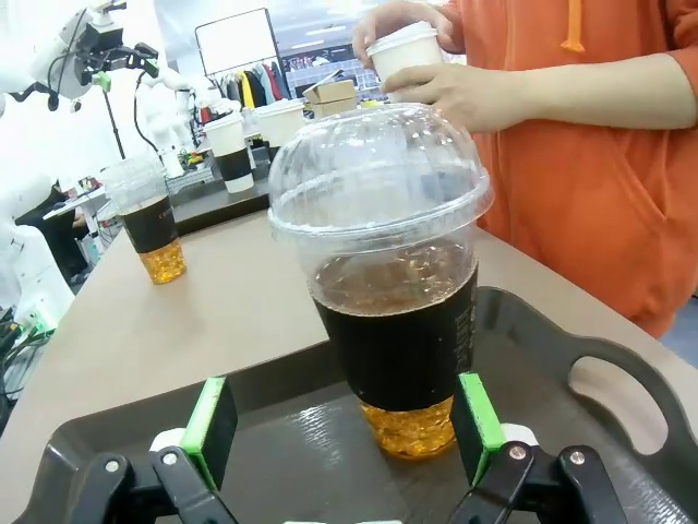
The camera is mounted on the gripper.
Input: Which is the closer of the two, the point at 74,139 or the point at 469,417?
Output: the point at 469,417
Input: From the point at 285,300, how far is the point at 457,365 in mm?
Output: 258 millimeters
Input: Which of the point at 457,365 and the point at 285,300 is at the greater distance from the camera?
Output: the point at 285,300
